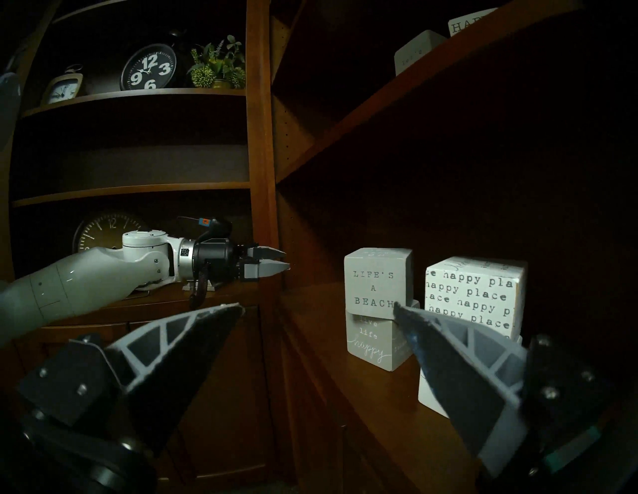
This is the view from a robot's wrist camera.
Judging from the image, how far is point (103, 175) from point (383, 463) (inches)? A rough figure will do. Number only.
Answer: 42
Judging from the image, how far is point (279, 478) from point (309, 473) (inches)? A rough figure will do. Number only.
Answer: 12
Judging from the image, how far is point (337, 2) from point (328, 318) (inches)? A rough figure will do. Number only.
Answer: 22
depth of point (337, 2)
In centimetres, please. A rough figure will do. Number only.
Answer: 32
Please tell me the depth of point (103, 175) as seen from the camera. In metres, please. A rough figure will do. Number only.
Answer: 0.73
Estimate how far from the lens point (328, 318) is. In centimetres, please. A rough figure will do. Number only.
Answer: 48
